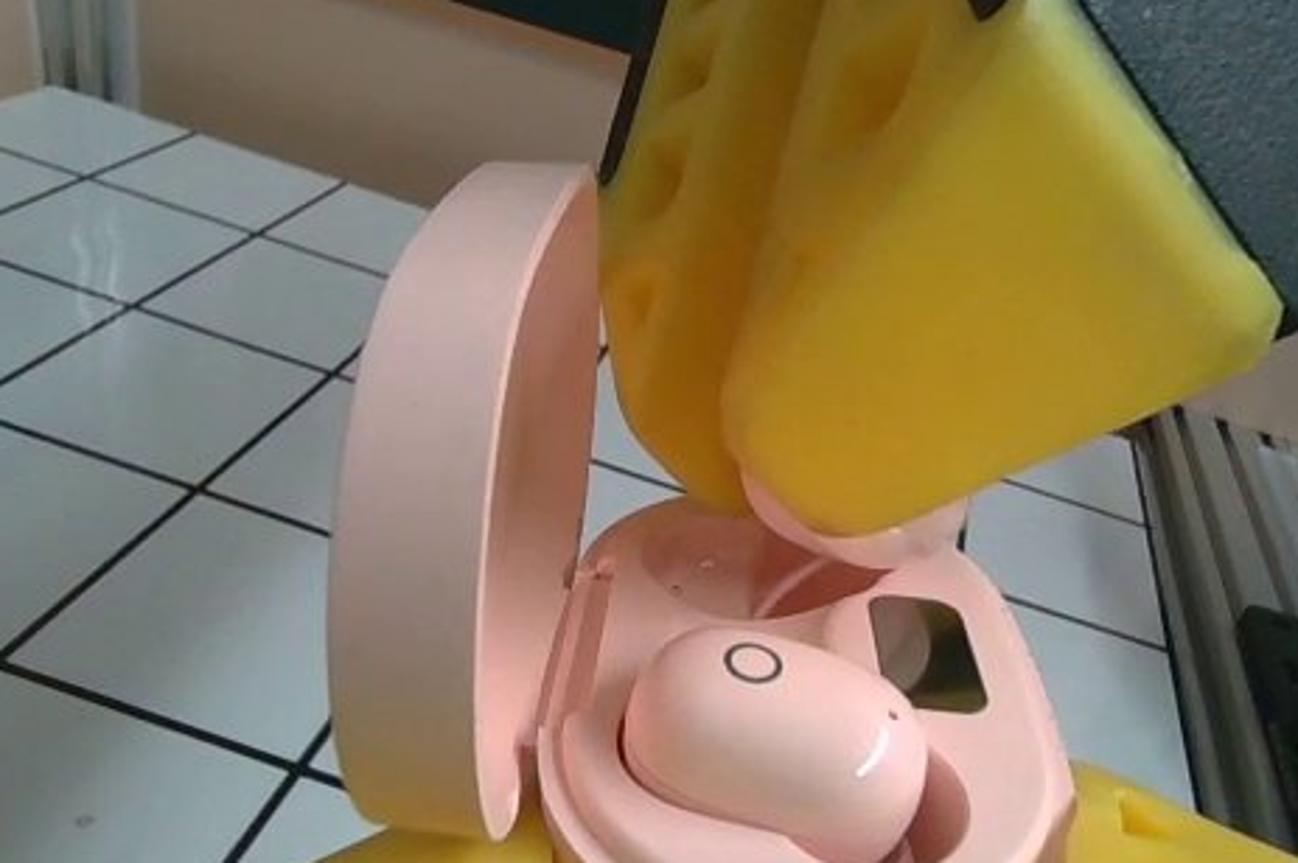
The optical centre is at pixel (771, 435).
Compute the position of the lid relative to the camera in m. Axis convention: x right, y up, z backward.
Answer: (-0.016, 0.002, -0.060)
Write the position of the pink earbud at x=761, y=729 relative to the camera as x, y, z, in m, using the axes x right, y up, z backward.
Answer: (-0.001, -0.019, -0.073)
